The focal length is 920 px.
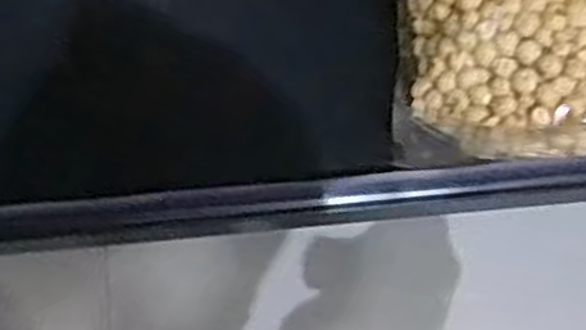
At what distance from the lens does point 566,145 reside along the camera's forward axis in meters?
0.658

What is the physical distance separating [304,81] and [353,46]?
1.88 inches

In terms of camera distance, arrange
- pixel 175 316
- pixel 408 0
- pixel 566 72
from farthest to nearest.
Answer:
pixel 175 316 → pixel 408 0 → pixel 566 72

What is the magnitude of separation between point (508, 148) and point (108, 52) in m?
0.343

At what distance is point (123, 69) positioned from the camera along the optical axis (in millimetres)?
773

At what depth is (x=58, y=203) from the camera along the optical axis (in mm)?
681

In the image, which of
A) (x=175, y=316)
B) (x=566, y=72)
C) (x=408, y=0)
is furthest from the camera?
(x=175, y=316)

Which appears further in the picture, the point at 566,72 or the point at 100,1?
the point at 100,1

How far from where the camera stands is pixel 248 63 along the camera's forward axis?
75.9 cm

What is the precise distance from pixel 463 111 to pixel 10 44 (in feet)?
1.260

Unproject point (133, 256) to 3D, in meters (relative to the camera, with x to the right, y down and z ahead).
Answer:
(-0.143, 0.082, 0.829)

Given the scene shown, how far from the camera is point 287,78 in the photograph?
0.745m

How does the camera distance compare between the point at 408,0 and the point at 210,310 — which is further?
the point at 210,310

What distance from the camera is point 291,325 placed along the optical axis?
0.821 metres

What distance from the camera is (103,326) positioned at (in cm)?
81.3

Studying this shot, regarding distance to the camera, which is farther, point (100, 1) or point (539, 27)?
point (100, 1)

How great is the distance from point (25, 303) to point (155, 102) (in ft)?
0.697

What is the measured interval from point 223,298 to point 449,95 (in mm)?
289

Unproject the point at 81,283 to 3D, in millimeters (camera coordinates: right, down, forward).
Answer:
(-188, 105, 818)

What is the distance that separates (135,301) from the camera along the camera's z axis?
0.822m

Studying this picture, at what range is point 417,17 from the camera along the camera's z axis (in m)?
0.709

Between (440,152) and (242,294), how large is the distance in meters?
0.244

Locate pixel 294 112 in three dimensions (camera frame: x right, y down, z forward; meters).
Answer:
(0.001, -0.042, 0.735)
